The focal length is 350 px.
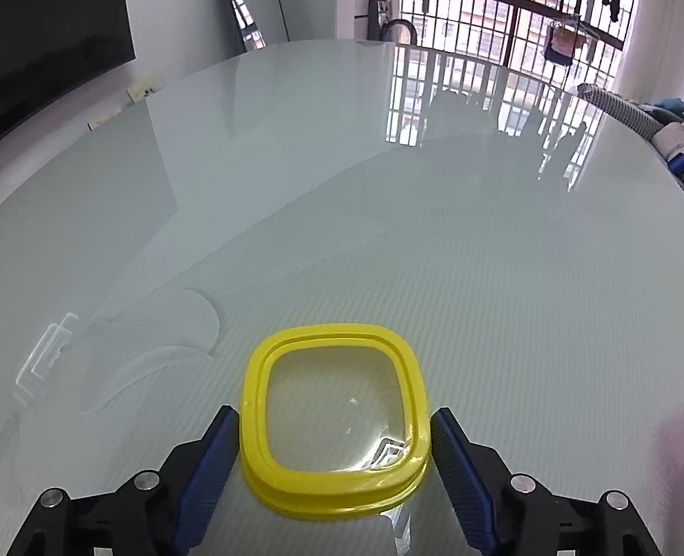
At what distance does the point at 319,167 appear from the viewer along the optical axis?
246 mm

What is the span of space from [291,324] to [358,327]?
4.0 centimetres

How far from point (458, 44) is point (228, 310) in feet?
12.617

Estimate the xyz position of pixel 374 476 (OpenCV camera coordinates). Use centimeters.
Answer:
(1.0, 5.6, 8.7)

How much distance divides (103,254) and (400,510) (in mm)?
214

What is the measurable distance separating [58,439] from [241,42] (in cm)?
209.5

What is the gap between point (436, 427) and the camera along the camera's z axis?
9.8 centimetres

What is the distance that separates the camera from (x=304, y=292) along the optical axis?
164 mm

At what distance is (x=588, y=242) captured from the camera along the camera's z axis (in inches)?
8.20

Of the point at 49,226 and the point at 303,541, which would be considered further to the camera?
the point at 49,226

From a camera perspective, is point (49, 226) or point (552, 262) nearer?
point (552, 262)

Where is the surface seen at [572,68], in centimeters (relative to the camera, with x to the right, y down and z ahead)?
(224.2, -216.2, 243.0)

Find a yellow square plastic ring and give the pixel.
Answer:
(336, 490)

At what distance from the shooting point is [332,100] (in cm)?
35.5

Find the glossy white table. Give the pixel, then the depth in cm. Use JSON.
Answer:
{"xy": [393, 228], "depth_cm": 19.9}

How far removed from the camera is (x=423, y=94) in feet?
1.290

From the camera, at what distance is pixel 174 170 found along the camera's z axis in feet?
0.819

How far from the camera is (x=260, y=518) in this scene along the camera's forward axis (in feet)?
0.311

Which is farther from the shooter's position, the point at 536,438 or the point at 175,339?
the point at 175,339
